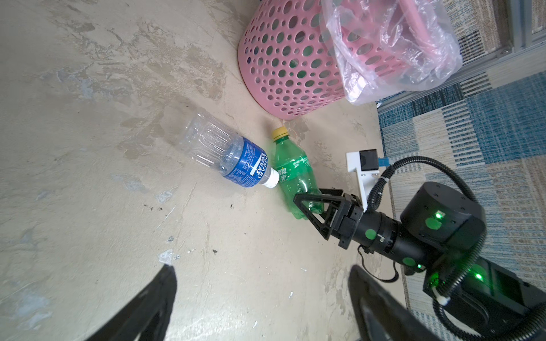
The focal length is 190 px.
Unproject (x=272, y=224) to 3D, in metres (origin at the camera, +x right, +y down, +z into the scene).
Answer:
(0.018, 0.100, 0.342)

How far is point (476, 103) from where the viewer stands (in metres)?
0.602

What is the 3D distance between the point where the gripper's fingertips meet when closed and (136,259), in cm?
19.4

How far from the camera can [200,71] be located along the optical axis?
316mm

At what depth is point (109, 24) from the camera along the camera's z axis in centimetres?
24.9

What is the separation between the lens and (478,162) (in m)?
0.572

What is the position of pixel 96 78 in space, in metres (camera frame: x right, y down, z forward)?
(-0.199, -0.097, 0.228)

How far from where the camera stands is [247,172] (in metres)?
0.265

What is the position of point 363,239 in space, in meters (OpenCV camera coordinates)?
(0.155, 0.106, 0.291)

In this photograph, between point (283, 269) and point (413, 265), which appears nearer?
point (413, 265)

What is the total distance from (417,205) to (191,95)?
0.353 meters

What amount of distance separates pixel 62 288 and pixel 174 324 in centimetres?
11.8

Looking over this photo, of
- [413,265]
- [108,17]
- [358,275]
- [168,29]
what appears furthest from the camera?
[168,29]

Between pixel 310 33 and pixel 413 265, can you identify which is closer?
pixel 310 33

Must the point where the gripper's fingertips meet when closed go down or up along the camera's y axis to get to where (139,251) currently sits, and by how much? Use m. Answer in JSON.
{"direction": "down", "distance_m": 0.042}

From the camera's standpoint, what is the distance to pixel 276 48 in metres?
0.281

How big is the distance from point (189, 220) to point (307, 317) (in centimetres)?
27.7

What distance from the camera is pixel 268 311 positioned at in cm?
30.2

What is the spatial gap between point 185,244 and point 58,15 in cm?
29.3

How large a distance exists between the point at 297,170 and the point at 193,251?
0.643 ft

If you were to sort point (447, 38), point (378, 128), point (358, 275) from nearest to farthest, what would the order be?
point (358, 275)
point (447, 38)
point (378, 128)

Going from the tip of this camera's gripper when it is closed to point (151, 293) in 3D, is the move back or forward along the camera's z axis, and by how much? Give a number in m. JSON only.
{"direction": "back", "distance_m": 0.020}

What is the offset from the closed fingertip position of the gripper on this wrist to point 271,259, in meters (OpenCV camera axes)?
(0.015, 0.100, 0.231)

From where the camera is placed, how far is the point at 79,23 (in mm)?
229

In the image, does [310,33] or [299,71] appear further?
[299,71]

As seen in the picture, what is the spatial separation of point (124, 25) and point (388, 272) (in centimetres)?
79.9

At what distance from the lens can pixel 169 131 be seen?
26.7 centimetres
